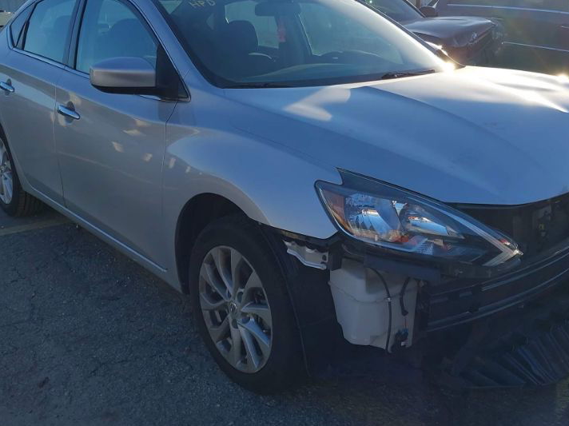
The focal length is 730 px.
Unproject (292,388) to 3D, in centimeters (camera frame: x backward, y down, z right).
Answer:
(-296, 70, 3)

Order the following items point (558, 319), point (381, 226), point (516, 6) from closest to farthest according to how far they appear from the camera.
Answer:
point (381, 226) < point (558, 319) < point (516, 6)

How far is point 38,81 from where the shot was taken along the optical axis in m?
4.43

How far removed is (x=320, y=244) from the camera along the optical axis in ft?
8.32

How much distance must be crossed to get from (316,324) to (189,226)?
2.89 ft

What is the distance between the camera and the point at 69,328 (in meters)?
3.85

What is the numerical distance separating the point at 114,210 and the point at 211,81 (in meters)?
0.98

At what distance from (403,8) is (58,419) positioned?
7.81 meters

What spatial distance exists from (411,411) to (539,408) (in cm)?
52

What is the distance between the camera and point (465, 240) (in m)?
2.44

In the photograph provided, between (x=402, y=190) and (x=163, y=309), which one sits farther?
(x=163, y=309)

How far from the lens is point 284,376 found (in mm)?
2878

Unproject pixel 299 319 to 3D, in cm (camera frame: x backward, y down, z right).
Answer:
(-270, 39, 6)

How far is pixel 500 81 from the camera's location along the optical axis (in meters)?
3.61

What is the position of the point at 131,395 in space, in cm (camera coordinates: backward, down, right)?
(-322, 78, -66)

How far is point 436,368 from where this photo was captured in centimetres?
276

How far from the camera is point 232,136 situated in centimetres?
293

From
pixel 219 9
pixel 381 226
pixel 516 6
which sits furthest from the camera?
pixel 516 6

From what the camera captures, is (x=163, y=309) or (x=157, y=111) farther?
(x=163, y=309)

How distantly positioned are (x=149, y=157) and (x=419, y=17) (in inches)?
270

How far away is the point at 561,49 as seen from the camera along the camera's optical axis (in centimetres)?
906

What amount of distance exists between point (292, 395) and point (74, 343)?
4.00 ft

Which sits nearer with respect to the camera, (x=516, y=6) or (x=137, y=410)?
(x=137, y=410)
